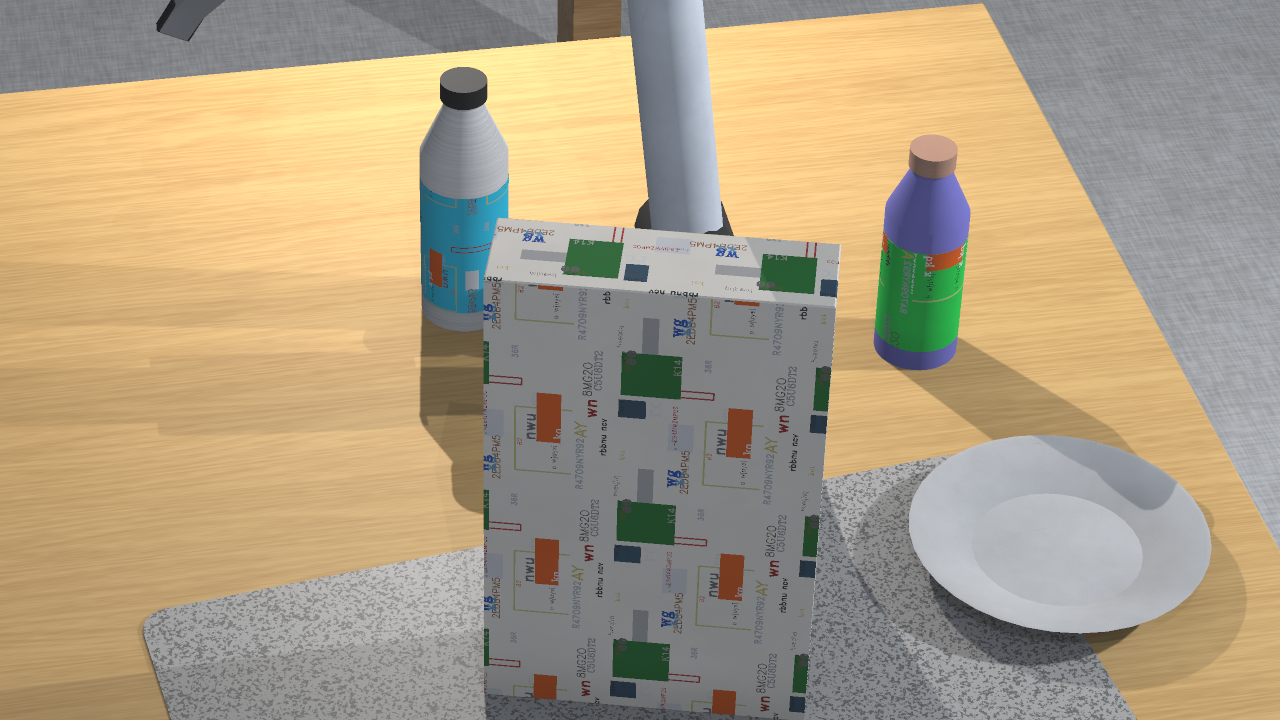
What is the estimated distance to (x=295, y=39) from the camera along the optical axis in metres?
3.762

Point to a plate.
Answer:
[1060, 534]

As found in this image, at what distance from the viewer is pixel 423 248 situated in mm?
2220

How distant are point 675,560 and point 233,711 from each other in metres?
0.274

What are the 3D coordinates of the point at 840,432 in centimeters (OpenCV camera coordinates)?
(12.7, 4.6, 216.8)

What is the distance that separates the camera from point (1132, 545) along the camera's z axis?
2081 mm

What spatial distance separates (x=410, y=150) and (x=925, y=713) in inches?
25.51

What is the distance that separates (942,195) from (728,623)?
37.0 centimetres

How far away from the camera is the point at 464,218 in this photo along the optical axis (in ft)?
7.167

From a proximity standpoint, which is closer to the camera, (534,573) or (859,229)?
(534,573)

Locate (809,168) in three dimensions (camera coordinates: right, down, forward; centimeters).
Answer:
(11.9, -13.4, 239.9)

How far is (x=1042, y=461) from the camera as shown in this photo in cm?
212.9

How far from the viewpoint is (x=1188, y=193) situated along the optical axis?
3.575m

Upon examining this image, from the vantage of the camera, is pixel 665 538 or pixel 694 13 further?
pixel 694 13

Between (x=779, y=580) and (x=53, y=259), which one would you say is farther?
(x=53, y=259)

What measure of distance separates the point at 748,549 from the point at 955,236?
36.2cm

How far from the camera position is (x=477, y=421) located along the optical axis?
7.111 feet

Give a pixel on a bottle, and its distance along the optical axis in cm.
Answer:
(460, 200), 217.6 cm

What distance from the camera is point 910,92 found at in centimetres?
247.9
